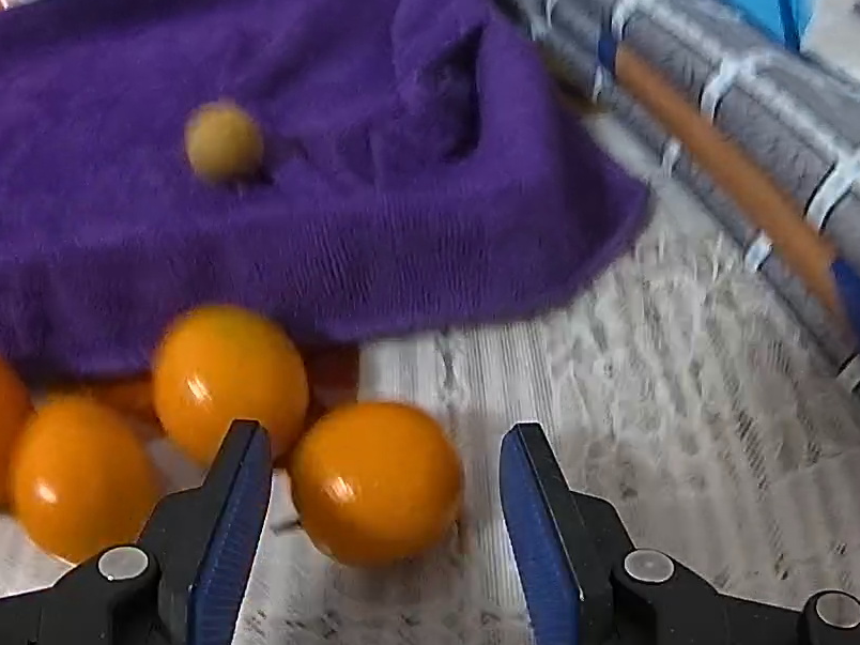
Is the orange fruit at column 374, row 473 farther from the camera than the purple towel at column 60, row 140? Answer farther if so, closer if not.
Closer.
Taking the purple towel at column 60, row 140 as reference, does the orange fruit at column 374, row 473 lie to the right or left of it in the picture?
Right.
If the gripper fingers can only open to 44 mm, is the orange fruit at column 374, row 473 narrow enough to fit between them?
Yep.
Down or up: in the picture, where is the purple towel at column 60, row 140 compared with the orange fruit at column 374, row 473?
Up.
